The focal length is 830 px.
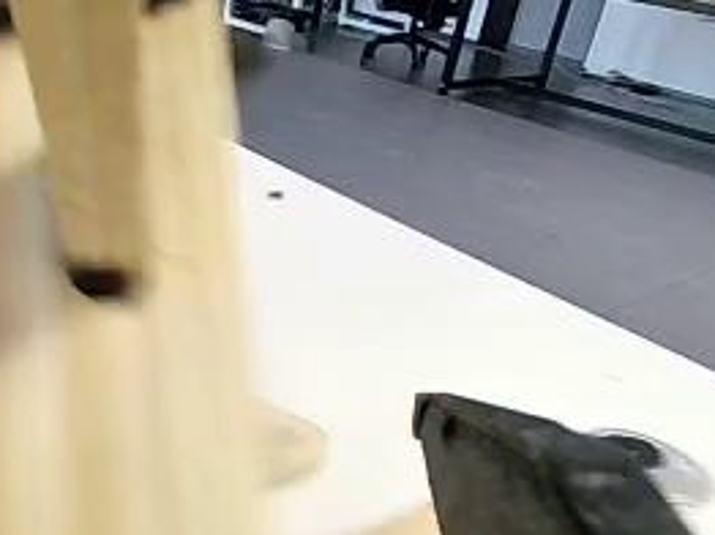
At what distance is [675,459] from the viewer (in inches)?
16.07

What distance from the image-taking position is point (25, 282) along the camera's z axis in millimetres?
120

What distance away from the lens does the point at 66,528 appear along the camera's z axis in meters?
0.10

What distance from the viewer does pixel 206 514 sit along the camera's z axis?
0.365 ft

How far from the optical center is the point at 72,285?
0.12m

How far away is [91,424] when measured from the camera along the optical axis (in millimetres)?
112
